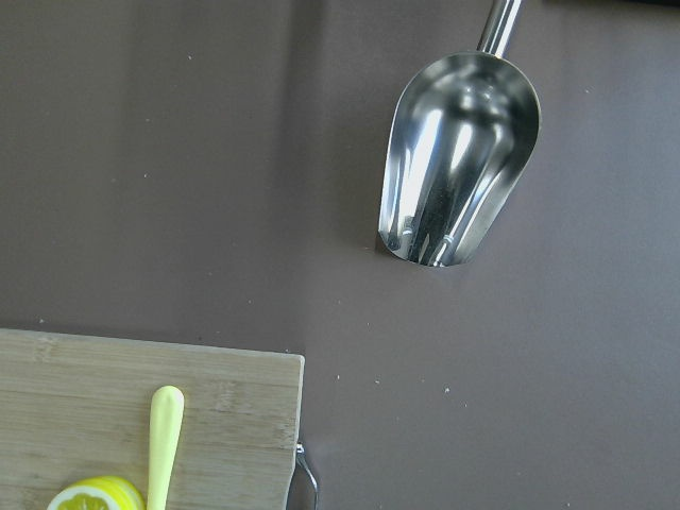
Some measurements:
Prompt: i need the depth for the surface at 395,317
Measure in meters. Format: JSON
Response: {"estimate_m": 0.364}

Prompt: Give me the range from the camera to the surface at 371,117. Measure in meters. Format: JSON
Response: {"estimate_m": 0.369}

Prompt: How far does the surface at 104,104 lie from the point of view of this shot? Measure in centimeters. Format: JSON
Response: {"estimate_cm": 37.3}

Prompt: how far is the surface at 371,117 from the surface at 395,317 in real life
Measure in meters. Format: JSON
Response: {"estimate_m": 0.151}

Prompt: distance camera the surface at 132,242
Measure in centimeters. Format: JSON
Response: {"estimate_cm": 36.9}

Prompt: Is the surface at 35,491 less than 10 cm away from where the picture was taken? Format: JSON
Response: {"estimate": false}

